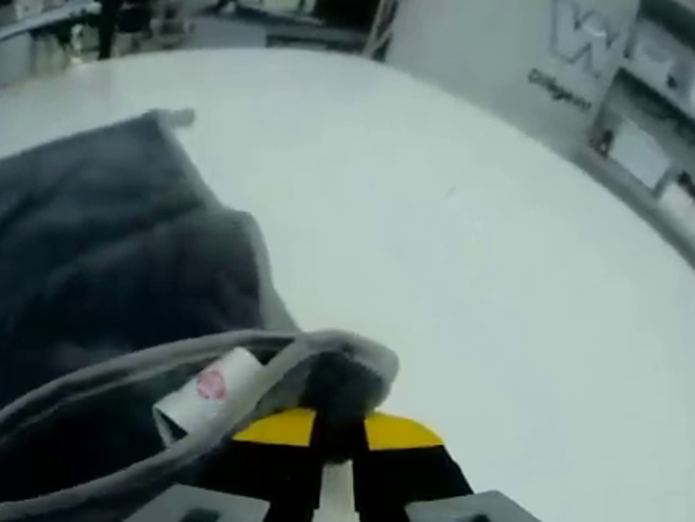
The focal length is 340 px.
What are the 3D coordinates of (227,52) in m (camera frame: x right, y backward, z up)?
(-0.271, -0.640, 0.481)

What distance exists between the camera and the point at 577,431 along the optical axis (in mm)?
148

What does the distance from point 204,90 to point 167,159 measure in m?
0.268

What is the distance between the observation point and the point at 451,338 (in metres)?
0.182

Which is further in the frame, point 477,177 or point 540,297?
point 477,177

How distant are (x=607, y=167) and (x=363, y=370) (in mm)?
1973

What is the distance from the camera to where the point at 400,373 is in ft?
0.518

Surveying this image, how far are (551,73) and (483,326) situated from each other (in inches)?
98.45

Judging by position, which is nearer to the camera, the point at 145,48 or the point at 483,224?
the point at 483,224

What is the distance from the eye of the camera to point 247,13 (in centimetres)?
199.2

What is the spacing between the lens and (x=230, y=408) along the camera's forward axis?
0.080 meters

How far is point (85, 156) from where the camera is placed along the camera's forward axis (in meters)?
0.183

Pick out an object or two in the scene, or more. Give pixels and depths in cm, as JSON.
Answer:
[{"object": "white bench", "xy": [467, 272], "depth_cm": 23.2}, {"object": "small white label", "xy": [206, 392], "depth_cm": 8.3}]

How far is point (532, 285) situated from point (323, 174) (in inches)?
7.68

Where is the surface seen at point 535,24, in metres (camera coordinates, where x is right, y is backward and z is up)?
(1.362, -1.701, 1.651)

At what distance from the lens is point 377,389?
0.099 metres

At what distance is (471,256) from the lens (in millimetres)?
247

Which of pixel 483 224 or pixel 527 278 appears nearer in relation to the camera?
pixel 527 278
